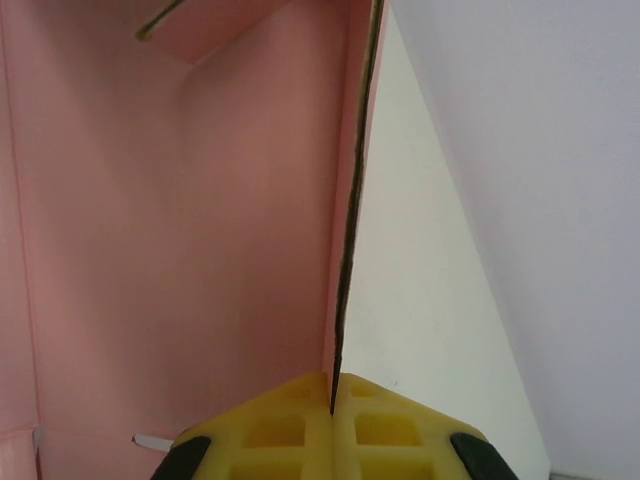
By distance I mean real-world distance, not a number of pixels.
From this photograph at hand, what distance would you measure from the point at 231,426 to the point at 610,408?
1.953 ft

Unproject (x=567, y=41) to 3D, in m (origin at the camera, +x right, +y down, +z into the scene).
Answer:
(0.250, -0.202, 0.393)

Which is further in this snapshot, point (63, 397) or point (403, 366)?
point (403, 366)

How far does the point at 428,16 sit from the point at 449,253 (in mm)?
284

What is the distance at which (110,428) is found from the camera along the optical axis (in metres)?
0.112

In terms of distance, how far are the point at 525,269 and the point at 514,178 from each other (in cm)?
11.8

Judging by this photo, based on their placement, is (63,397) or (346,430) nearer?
(346,430)

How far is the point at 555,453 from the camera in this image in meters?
0.554

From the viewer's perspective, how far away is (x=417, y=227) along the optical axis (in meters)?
0.397

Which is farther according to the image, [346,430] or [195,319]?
[195,319]

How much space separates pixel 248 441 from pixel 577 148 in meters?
0.476

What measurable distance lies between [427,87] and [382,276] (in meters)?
0.288

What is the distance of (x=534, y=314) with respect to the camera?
0.507 metres

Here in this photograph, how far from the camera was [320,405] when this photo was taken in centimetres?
7.4

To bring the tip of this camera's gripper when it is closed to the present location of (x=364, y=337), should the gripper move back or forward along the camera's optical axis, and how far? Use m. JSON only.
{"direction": "forward", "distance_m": 0.204}

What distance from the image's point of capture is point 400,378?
32.3 cm

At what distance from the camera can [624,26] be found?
36.5 cm

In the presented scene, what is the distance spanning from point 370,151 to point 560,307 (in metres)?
0.329

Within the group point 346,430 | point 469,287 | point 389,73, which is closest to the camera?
point 346,430

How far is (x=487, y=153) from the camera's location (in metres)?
0.475

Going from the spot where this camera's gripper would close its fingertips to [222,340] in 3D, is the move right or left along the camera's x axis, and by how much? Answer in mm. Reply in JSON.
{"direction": "left", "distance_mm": 28}

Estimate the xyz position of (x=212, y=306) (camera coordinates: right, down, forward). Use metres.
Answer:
(-0.030, 0.018, 0.105)

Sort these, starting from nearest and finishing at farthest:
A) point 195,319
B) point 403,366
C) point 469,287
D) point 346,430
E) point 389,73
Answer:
point 346,430 → point 195,319 → point 403,366 → point 389,73 → point 469,287

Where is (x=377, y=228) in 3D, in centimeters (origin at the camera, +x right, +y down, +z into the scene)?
(4.8, -1.0, 34.0)

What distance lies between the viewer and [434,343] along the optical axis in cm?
37.6

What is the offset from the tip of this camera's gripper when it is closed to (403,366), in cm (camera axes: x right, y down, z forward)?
(6.8, 7.2, 23.6)

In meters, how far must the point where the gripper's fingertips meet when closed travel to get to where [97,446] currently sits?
0.072
